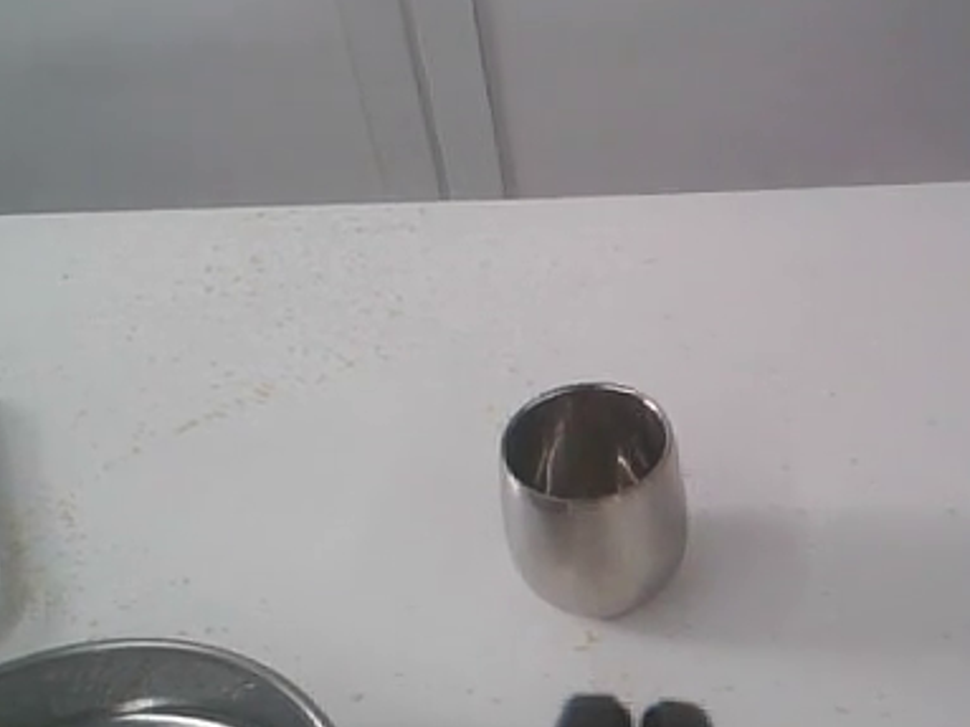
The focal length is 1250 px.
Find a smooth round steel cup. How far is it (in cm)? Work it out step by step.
Position in the image: (596, 515)
Opposite edges: (593, 383), (593, 616)
Size in pixels = 616 - 383 = 233 px
Physical size: about 9.4 cm
Depth = focal length * physical size / size in pixels = 1250 * 9.4 / 233 = 50.4 cm
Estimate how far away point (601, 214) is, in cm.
73.1
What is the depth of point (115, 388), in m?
0.652
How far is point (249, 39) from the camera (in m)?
1.117
